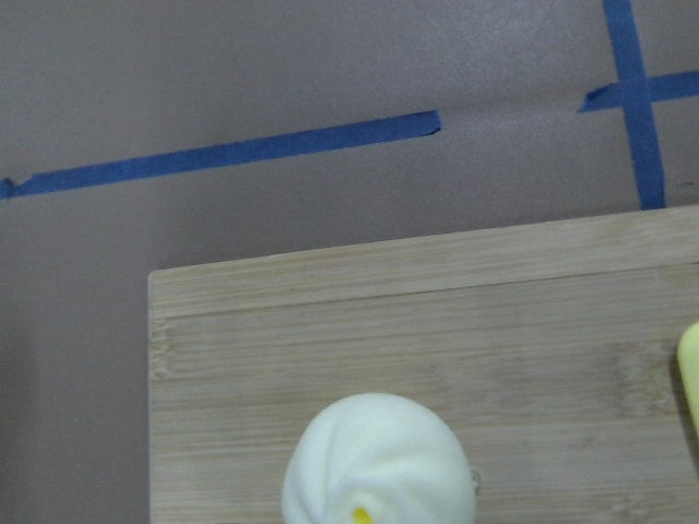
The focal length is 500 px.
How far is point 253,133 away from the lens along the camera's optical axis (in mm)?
212

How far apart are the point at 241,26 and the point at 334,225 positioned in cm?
10.0

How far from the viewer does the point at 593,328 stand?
16.1 centimetres

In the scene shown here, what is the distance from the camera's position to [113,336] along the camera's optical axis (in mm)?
209

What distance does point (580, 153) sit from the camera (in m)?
0.187

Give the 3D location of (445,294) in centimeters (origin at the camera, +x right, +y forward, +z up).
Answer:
(3.2, 17.1, -1.1)

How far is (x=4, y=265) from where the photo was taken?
0.736 ft

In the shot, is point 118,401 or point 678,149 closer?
point 678,149

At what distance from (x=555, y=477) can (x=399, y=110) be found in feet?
0.467

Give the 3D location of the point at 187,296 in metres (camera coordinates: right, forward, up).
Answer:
(-0.061, 0.188, -0.013)

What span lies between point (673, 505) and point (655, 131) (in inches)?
4.96

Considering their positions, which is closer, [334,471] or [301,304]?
[334,471]

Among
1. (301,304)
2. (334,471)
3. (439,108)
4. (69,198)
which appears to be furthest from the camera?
(69,198)

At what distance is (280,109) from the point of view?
0.696 ft

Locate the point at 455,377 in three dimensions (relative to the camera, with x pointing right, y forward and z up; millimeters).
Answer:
(35, 166, -38)

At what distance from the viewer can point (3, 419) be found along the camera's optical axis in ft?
0.698

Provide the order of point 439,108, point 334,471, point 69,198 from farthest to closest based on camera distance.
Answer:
point 69,198 > point 439,108 > point 334,471

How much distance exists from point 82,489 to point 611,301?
0.690ft

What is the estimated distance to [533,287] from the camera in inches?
6.56

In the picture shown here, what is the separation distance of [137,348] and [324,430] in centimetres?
9.7

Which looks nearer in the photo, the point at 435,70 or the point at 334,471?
the point at 334,471

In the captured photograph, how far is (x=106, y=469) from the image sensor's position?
0.660 feet

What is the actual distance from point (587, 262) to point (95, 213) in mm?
198
